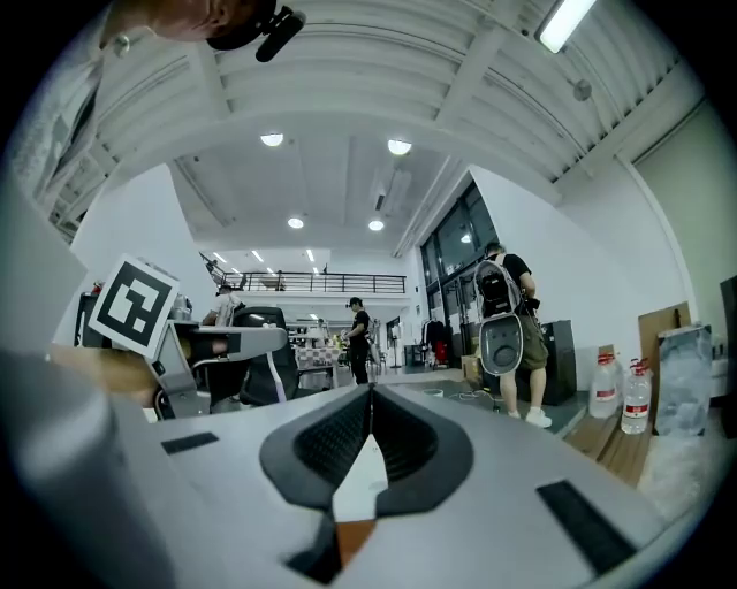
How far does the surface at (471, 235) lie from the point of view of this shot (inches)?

about 156.2 in

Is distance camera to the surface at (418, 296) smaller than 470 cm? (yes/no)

no

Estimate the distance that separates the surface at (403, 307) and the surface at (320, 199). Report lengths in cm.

about 533.7 cm

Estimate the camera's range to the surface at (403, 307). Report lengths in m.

about 7.300 m

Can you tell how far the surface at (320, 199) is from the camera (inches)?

about 219.5 in

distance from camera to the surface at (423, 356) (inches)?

about 224.1 in

